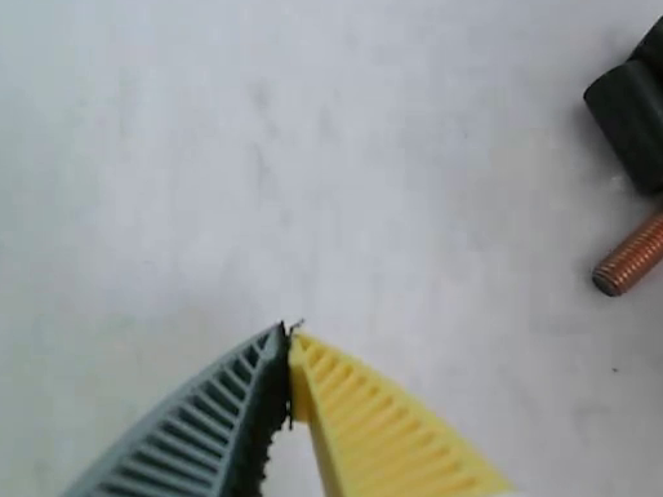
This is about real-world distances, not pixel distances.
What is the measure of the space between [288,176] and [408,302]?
5.7 centimetres

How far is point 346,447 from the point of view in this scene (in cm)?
9.6

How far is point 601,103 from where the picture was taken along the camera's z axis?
0.17 meters

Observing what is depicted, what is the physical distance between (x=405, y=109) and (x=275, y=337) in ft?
0.33

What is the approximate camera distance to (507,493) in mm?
83

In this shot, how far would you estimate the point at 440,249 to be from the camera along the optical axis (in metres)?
0.18

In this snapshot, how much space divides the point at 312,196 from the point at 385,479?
0.371ft

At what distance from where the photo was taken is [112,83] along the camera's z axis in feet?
0.68

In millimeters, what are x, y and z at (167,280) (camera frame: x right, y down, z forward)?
(-53, 10, 186)

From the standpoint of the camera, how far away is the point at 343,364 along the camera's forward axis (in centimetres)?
11.7

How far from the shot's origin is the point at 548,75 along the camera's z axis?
0.611 feet

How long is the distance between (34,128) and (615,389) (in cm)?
20.4

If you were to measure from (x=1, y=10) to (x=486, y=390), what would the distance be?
21.9 cm

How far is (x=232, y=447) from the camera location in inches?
3.68

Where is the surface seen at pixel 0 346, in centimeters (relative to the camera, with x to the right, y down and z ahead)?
(-10.6, 3.1, 18.7)

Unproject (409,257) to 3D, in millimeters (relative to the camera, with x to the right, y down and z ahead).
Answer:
(24, 3, 178)

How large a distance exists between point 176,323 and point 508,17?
14.8cm

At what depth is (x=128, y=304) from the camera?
0.19 m
